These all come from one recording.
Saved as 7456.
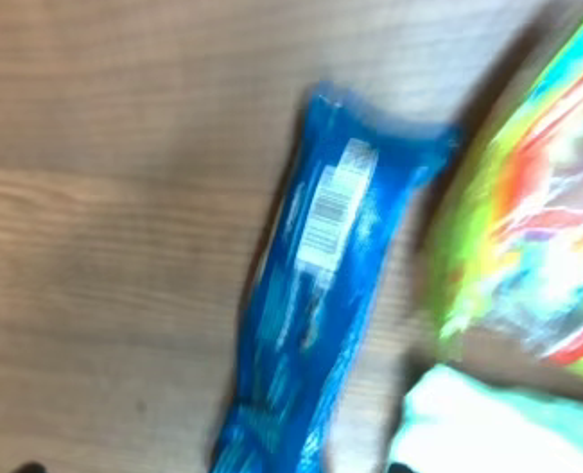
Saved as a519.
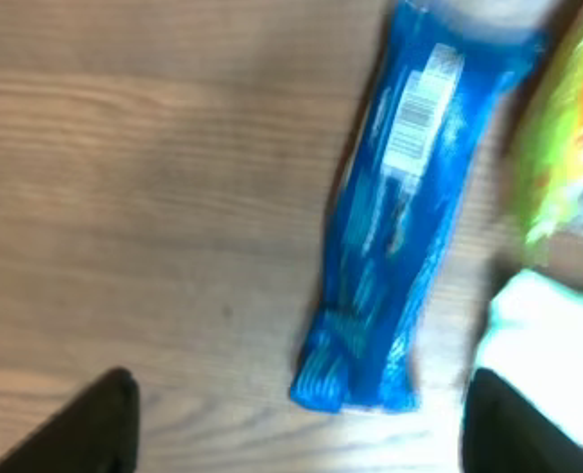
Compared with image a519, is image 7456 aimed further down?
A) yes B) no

B

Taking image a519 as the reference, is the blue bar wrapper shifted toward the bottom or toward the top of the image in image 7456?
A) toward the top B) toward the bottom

B

